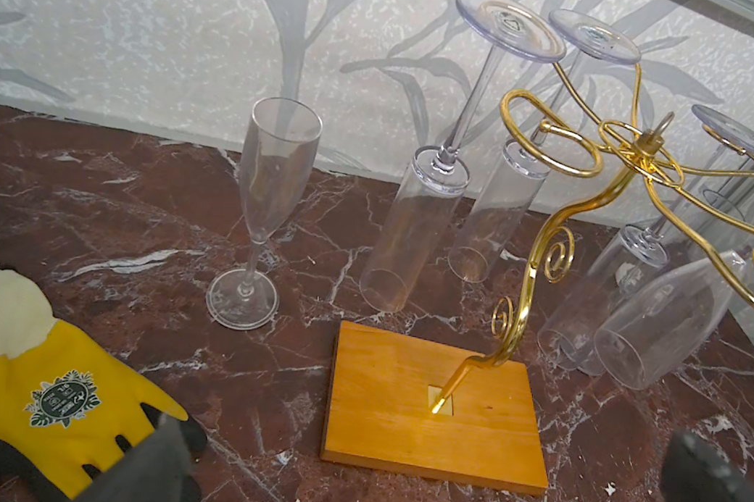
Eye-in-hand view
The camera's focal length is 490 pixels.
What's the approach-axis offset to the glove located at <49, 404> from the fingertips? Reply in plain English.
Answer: The forward distance from the fingertips along the tool axis to the glove located at <49, 404> is 175 millimetres.
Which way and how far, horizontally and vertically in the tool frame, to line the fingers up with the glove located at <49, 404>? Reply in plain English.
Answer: To center the glove located at <49, 404> on the tool axis, the gripper moves 258 millimetres to the left and 195 millimetres down.
